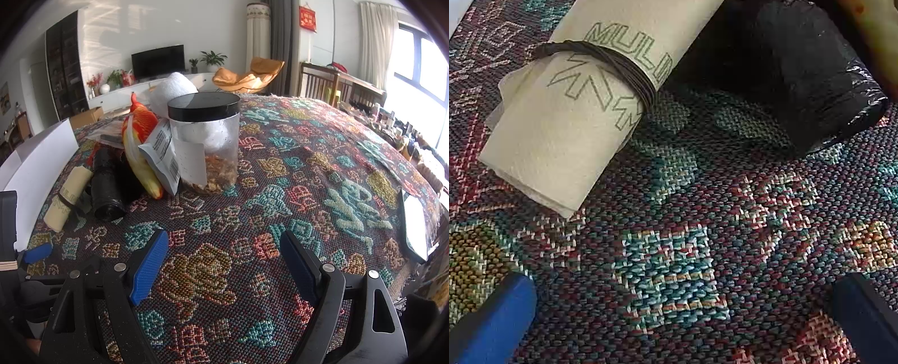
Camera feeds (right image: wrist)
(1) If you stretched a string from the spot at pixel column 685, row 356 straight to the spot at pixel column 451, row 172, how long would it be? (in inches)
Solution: 5.2
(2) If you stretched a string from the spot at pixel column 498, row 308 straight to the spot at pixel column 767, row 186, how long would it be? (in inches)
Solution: 4.1
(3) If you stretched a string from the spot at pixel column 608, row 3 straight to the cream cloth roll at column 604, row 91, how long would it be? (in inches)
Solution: 1.8
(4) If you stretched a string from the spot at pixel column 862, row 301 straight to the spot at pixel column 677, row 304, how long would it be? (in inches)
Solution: 2.3
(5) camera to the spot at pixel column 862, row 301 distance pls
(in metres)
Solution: 0.087
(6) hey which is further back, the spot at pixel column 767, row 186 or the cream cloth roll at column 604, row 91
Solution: spot at pixel column 767, row 186
